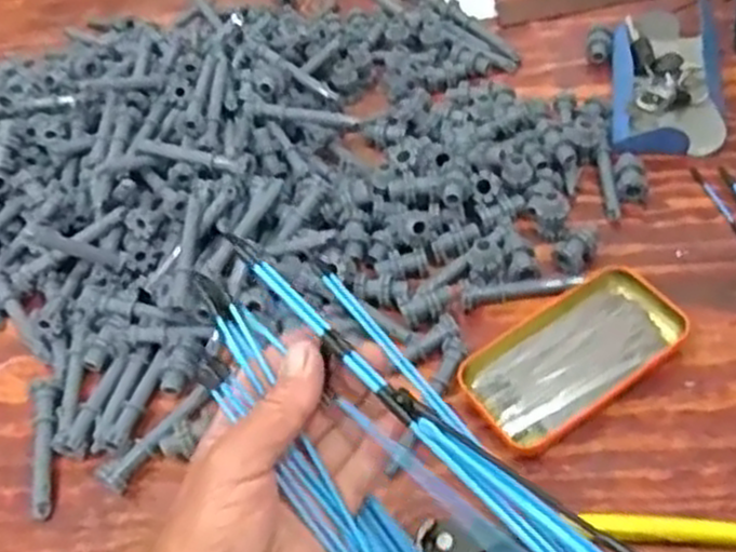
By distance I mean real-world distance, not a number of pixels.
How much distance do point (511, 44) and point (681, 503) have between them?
483 mm

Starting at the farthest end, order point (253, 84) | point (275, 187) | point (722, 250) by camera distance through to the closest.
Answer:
1. point (253, 84)
2. point (275, 187)
3. point (722, 250)

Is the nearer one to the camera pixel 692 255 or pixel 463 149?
pixel 692 255

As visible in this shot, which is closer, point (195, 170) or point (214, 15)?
point (195, 170)

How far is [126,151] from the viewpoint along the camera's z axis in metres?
0.69

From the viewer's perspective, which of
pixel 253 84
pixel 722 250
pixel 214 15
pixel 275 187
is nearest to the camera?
pixel 722 250

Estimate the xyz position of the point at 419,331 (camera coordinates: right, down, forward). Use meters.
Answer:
(0.038, 0.038, 0.582)

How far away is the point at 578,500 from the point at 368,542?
0.15 metres

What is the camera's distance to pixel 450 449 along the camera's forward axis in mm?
350

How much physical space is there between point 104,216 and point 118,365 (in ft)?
0.43

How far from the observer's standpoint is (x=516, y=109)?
2.228 feet

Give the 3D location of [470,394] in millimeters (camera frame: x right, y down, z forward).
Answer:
(67, 76, 536)

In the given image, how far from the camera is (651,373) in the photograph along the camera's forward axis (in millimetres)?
523

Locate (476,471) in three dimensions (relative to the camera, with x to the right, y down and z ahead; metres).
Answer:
(0.046, 0.081, 0.348)

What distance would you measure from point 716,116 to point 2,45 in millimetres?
759

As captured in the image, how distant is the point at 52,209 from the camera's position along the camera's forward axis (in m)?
0.69

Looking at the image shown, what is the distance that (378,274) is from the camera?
60.7cm

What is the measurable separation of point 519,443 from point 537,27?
46.8 cm

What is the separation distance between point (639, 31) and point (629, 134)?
0.496 ft

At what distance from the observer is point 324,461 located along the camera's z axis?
0.40 m

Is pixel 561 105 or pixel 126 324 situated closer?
pixel 126 324

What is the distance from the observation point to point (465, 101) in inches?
28.35

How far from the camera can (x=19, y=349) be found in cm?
65.8
